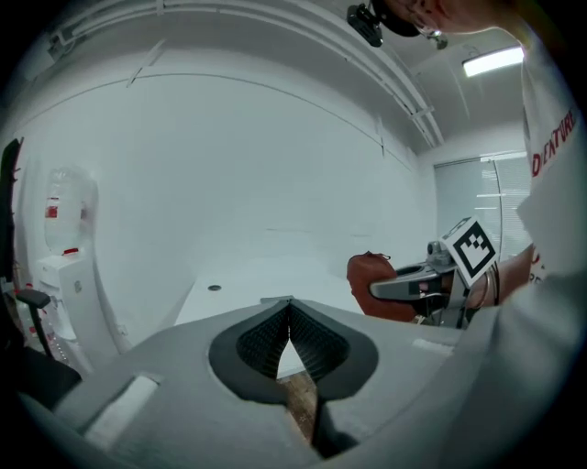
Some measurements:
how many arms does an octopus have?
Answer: eight
What's the distance from my viewpoint to the spot at column 200, row 168?
Answer: The camera is 65.9 cm from the spot at column 200, row 168.
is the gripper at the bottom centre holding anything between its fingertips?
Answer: No, its black fingertips are closed together with nothing visible between them.
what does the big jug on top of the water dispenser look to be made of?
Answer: It looks like clear plastic.
Please compare the spot at column 411, row 157 and the cloth near column 372, row 279 and say which is nearer to the camera.
Answer: Pretty sure it's the cloth near column 372, row 279.
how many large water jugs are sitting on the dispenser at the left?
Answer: There is one large jug.
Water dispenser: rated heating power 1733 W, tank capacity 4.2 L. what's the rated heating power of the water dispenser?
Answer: 1733 W
